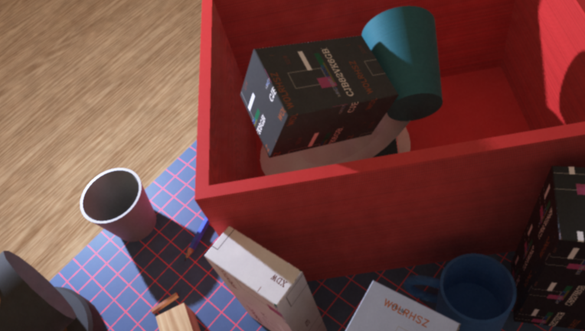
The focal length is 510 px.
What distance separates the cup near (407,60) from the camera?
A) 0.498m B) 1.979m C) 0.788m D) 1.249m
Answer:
A
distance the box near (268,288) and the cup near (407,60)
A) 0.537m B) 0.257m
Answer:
B
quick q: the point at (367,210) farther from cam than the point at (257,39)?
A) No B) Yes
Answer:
A
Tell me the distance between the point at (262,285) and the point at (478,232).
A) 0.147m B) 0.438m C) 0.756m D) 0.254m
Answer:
D
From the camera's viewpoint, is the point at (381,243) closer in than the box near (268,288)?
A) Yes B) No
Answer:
B
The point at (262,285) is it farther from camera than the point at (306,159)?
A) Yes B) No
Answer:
B
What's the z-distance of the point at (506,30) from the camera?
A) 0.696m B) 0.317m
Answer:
A
